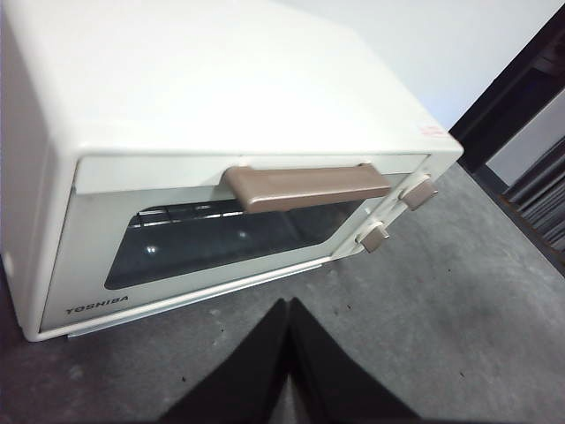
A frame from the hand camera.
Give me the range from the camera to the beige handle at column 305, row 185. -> 24 cm from the camera.
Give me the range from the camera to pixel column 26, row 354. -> 28 cm from the camera.
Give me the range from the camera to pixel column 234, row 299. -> 40 cm from the camera.
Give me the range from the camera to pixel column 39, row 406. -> 27 cm from the camera.
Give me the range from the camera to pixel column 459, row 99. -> 135 cm from the camera.
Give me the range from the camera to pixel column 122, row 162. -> 18 cm from the camera.
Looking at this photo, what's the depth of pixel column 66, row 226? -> It's roughly 19 cm from the lens.
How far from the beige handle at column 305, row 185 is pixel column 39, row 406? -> Just about 23 cm.
